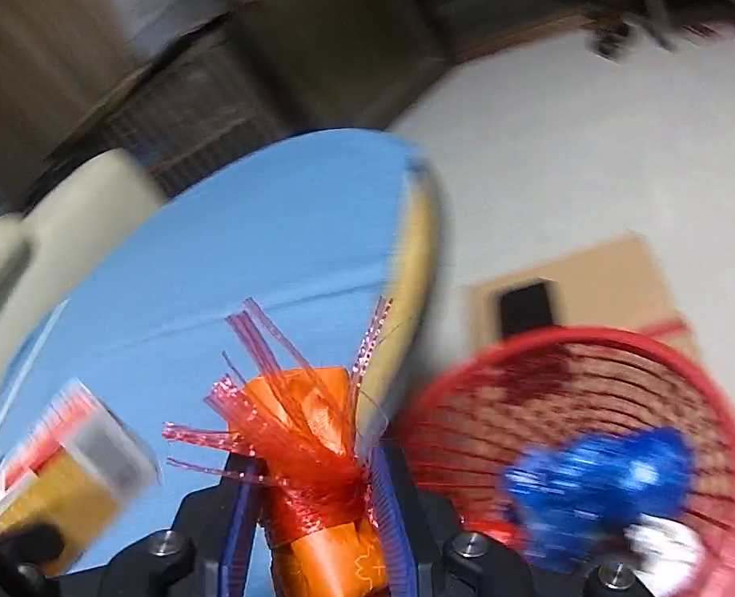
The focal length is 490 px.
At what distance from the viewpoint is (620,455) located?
0.263 m

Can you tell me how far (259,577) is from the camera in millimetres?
252

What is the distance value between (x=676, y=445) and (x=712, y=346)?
72.6 centimetres

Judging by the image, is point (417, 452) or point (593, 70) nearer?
point (417, 452)

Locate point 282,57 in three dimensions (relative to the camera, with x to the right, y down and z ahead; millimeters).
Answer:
(-325, -993, 1823)

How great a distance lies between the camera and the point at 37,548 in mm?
141

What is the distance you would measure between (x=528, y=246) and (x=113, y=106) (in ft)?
6.984

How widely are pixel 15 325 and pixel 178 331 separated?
1.987ft

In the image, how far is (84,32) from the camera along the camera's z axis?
96.94 inches

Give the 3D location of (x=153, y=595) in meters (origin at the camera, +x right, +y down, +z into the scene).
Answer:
(-0.036, 0.052, 0.068)

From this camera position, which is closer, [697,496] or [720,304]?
[697,496]

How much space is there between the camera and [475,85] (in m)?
2.139

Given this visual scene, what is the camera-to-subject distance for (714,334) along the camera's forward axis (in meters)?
0.807

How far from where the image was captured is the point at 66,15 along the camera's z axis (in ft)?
7.740

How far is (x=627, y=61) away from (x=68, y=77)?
334.6cm

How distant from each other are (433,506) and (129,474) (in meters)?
0.138

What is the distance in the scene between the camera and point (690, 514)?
24.0cm

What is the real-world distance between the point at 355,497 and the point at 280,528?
0.022m

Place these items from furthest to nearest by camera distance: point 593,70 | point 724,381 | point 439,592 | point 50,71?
1. point 50,71
2. point 593,70
3. point 724,381
4. point 439,592

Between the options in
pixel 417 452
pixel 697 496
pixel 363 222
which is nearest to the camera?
pixel 697 496

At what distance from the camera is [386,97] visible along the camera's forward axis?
2189 millimetres

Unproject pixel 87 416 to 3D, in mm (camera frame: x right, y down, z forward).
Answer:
(-111, 47, 169)

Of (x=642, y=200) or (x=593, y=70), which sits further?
(x=593, y=70)
